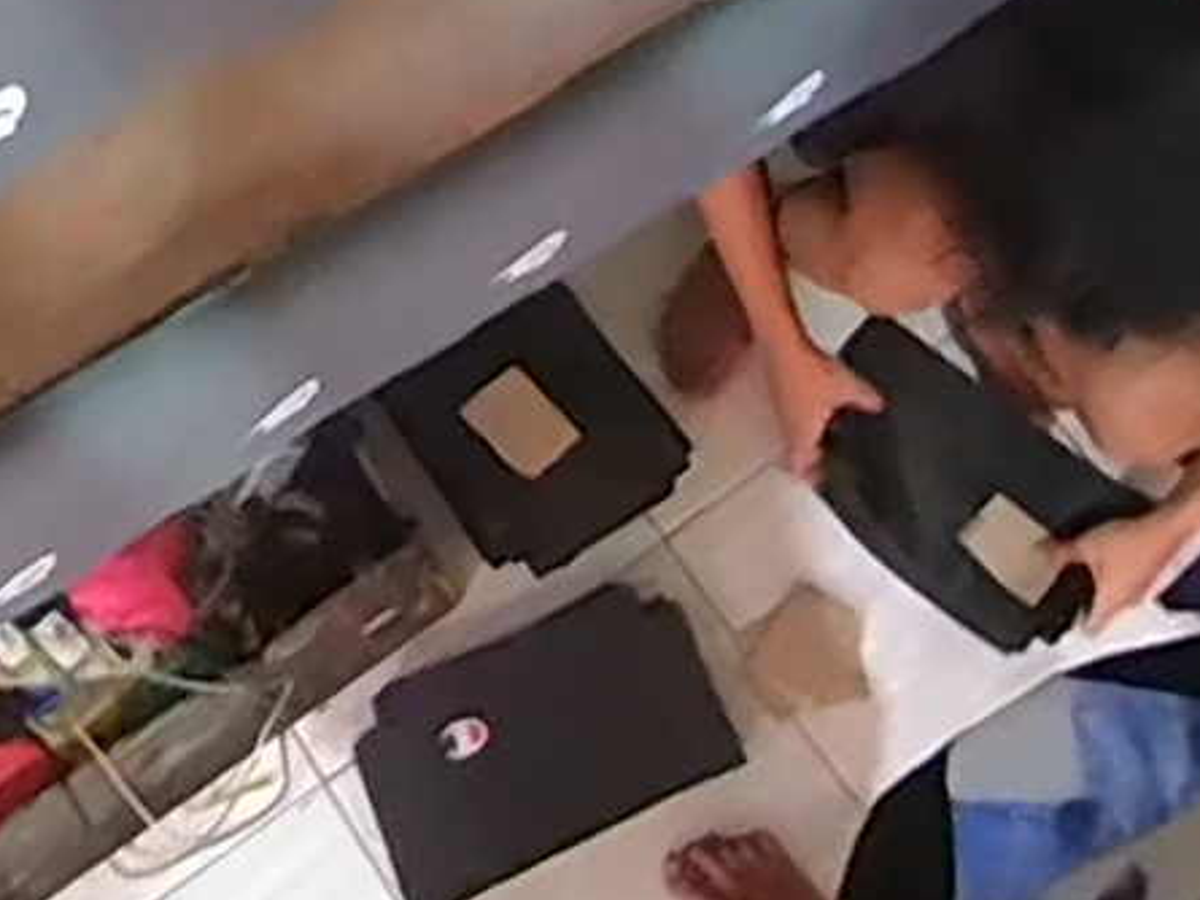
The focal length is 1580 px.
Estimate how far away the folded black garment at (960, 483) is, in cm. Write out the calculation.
Edge pixels: (831, 421), (1090, 603)
Actual size ~ 29.7 cm
Size in the image = sqrt((1090 - 831)**2 + (603 - 421)**2) = 317 px
Distance from the camera = focal length * actual size / size in the image = 1580 * 29.7 / 317 = 148.0 cm
